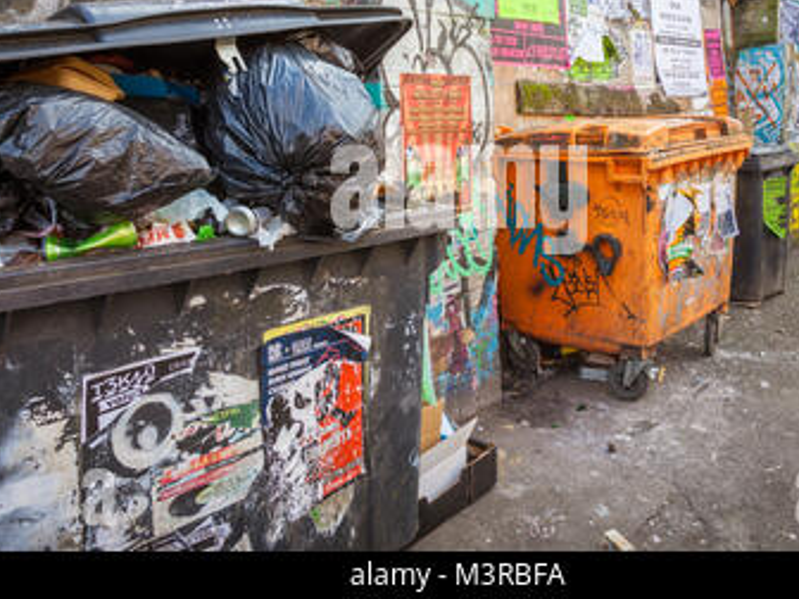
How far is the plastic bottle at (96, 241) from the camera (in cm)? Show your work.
Endpoints: (41, 249), (138, 232)
Actual span ≈ 23.1 cm
Span in pixels = √((138 - 41)² + (249 - 232)²) = 98 px
Focal length ≈ 660 px
Distance from the camera = focal length × actual span / span in pixels = 660 × 23.1 / 98 = 155.6 cm
